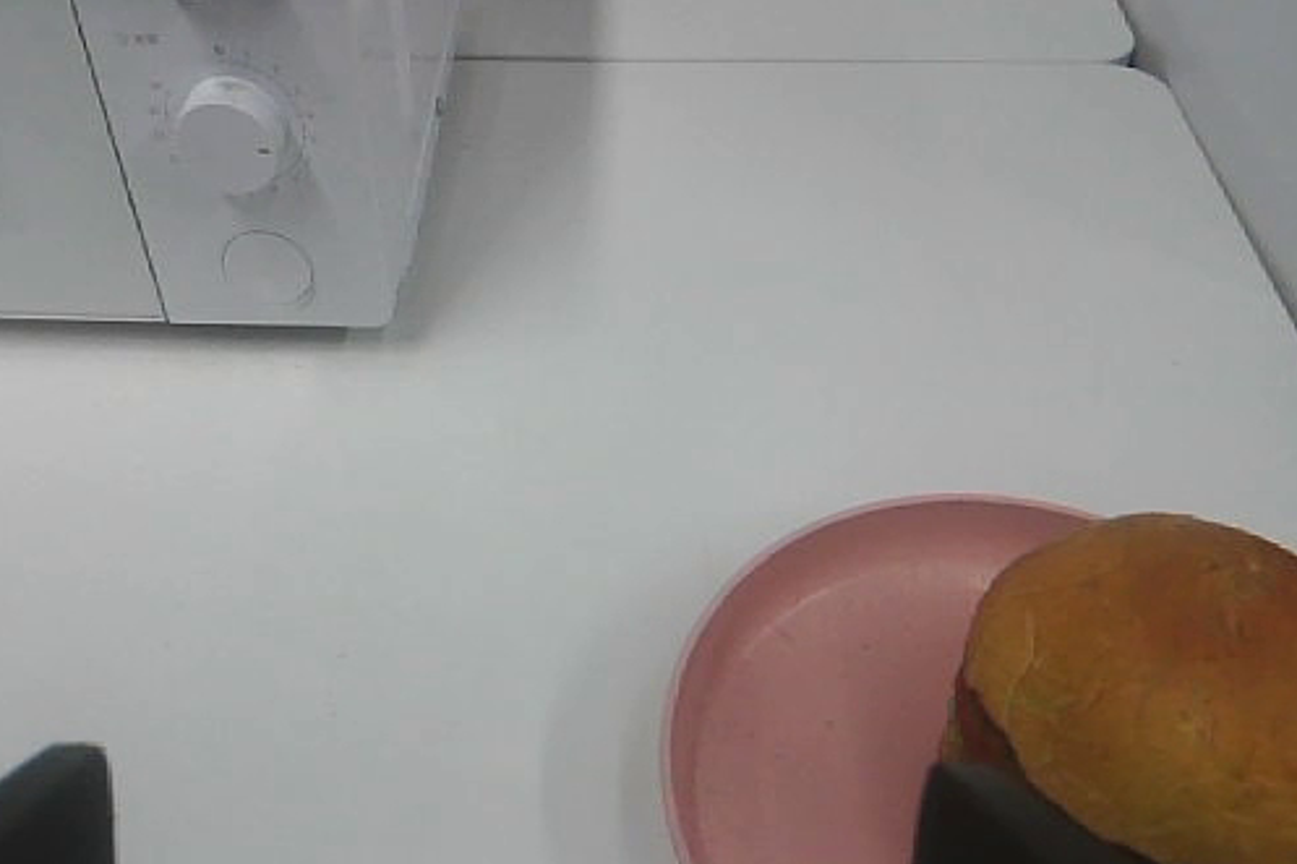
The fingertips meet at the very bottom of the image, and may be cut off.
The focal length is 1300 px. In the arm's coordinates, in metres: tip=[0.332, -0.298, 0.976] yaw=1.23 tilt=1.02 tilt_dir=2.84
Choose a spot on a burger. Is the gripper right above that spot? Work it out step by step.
Burger: at (1180, 687)
Spot straight below the gripper: below the picture
Gap right in the picture ≈ 0.133 m
Gap up in the picture ≈ 0.090 m
Picture right, in the arm's axes = (cos(yaw), sin(yaw)) = (cos(1.23), sin(1.23)) = (0.334, 0.942)
Picture up, in the arm's axes = (-sin(yaw), cos(yaw)) = (-0.942, 0.334)
Move = gap right * picture right + gap up * picture up = 0.133 * (0.334, 0.942) + 0.090 * (-0.942, 0.334) = (-0.040, 0.155) m
New position = tip + move = (0.332, -0.298) + (-0.040, 0.155) = (0.292, -0.143) m
Distance to move = sqrt((-0.040)^2 + 0.155^2) = 0.160 m
Lined up (within 0.02 m)? 0.160 >= 0.02, so no
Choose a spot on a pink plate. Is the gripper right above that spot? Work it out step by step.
Pink plate: at (812, 760)
Spot straight below the gripper: below the picture
Gap right in the picture ≈ 0.074 m
Gap up in the picture ≈ 0.127 m
Picture right, in the arm's axes = (cos(yaw), sin(yaw)) = (cos(1.23), sin(1.23)) = (0.334, 0.942)
Picture up, in the arm's axes = (-sin(yaw), cos(yaw)) = (-0.942, 0.334)
Move = gap right * picture right + gap up * picture up = 0.074 * (0.334, 0.942) + 0.127 * (-0.942, 0.334) = (-0.095, 0.112) m
New position = tip + move = (0.332, -0.298) + (-0.095, 0.112) = (0.237, -0.186) m
Distance to move = sqrt((-0.095)^2 + 0.112^2) = 0.147 m
Lined up (within 0.02 m)? 0.147 >= 0.02, so no
